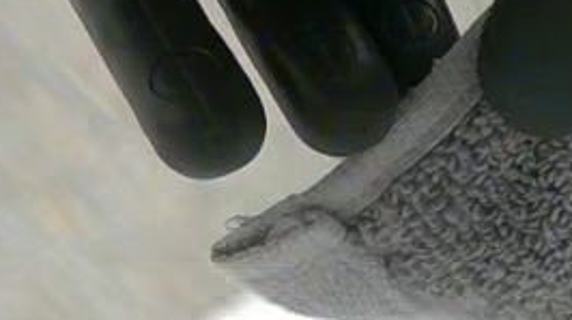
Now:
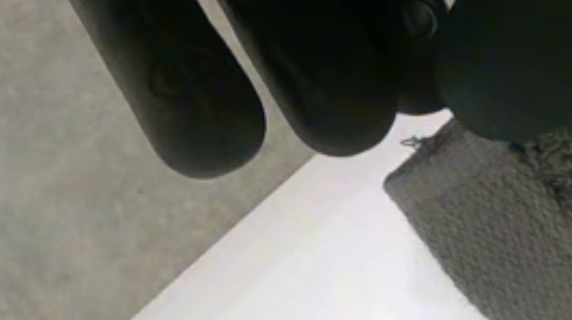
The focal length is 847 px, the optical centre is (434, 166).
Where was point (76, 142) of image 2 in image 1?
[7, 287]
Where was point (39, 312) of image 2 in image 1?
out of view
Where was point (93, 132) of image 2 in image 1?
[24, 279]
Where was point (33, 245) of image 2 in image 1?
out of view
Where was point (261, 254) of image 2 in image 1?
out of view
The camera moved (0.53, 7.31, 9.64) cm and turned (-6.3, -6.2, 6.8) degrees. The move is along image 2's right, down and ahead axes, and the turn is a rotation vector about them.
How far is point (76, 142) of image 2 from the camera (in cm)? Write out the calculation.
Same point in image 1: (7, 287)
Lens distortion: small
Without the rotation = (7, 287) rotated by (6.3, 6.2, -6.8) degrees = (131, 231)
Parallax in y = 231 − 142 = 89 px
Pixels from centre = 231 − 166 = 65 px
Depth = (focal length × move down − pixels from centre × move ahead) ÷ parallax = (847 × 7.31 − 65 × 9.64) ÷ 89 = (6191.57 − 626.6) ÷ 89 = 5564.97 ÷ 89 = 62.5 cm
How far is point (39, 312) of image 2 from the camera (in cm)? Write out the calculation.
Same point in image 1: out of view, so can't triangulate
Estimated depth ≈ 63.3 cm
